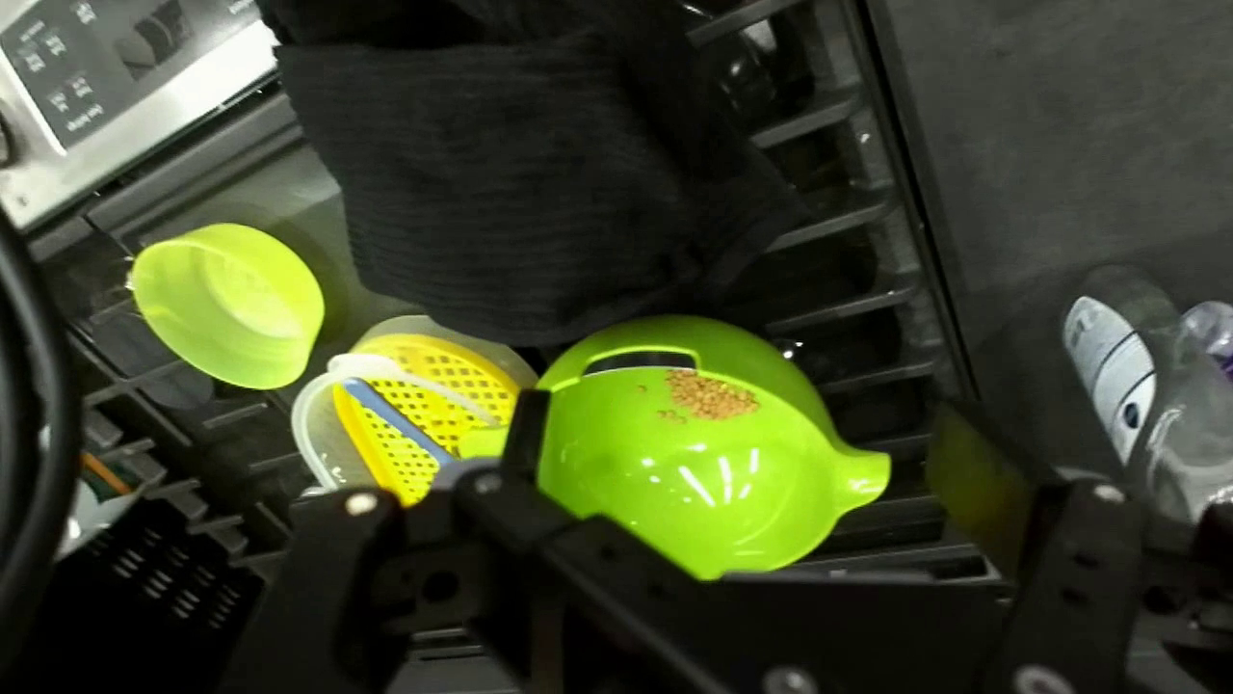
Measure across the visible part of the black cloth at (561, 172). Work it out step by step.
True size ≈ 21.1 cm
Opposite edges: (331, 172), (775, 172)
Apparent size = 775 - 331 = 444 px
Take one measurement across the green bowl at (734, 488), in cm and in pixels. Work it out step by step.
True size ≈ 17.6 cm
Opposite edges: (551, 368), (841, 515)
Apparent size = √((841 - 551)² + (515 - 368)²) = 325 px
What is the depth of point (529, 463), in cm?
12.5
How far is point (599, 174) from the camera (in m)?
0.260
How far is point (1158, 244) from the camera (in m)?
0.453
